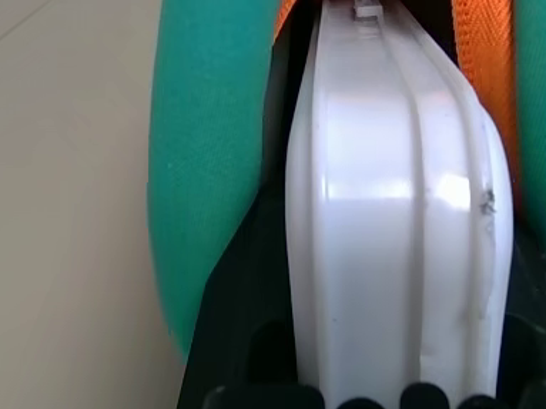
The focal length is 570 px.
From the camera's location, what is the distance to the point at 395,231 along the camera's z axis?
0.227 feet

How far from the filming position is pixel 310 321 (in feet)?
0.246

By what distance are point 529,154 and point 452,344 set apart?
0.119 feet

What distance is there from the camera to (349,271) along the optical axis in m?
0.071

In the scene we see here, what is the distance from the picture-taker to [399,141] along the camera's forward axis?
7.2cm

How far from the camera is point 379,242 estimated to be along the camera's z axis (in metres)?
0.070

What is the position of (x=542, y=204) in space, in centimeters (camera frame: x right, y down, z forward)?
(4.4, 0.0, 8.9)

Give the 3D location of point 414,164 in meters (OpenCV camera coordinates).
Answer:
(0.018, -0.005, 0.070)

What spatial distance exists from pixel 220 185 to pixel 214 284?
0.066 feet

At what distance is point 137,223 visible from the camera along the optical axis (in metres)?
0.314

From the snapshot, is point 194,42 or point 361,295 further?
point 194,42

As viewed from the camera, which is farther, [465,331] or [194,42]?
[194,42]

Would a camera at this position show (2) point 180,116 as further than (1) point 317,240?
Yes

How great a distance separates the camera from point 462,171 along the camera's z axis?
69 millimetres

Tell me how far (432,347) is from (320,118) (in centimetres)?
3.3

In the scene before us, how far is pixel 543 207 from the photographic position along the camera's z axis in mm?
89

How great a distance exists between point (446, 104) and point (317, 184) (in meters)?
0.022
